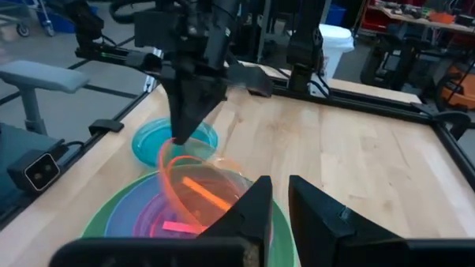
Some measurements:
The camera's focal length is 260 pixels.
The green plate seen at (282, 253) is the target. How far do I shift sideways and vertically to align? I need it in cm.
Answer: 2.5 cm to the right, then 17.8 cm down
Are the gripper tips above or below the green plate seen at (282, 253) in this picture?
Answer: above
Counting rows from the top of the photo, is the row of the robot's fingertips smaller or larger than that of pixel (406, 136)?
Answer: larger
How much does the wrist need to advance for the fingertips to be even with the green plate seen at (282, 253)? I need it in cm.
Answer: 14.1 cm
